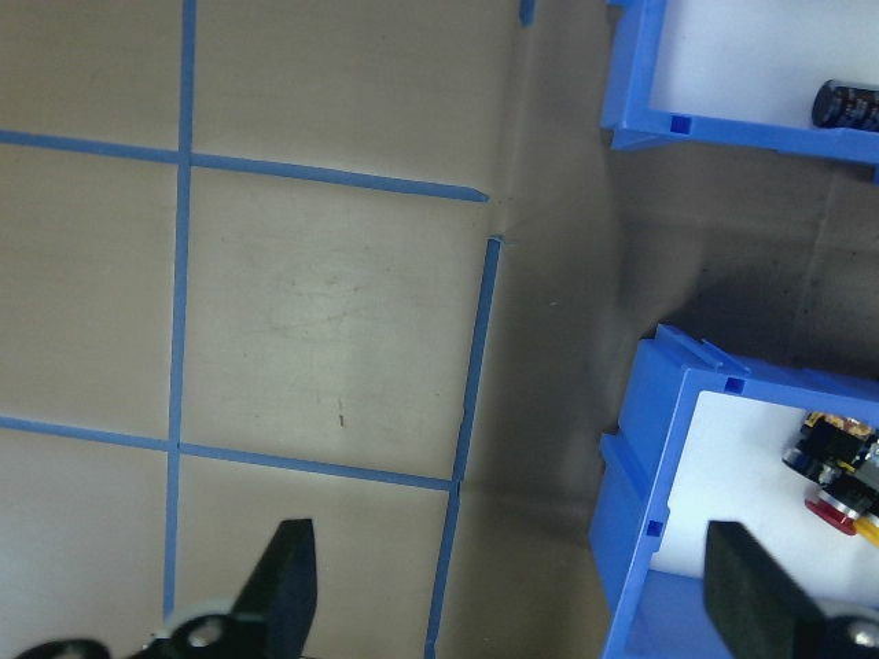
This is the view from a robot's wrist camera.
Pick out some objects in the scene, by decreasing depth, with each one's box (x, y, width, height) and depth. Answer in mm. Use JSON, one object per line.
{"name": "red push button", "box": [805, 500, 51, 35], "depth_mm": 461}
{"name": "blue plastic bin", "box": [589, 325, 290, 334], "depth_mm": 453}
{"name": "black cylindrical part", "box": [812, 80, 67, 52], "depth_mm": 412}
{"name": "blue plastic bin", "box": [602, 0, 277, 166], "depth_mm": 337}

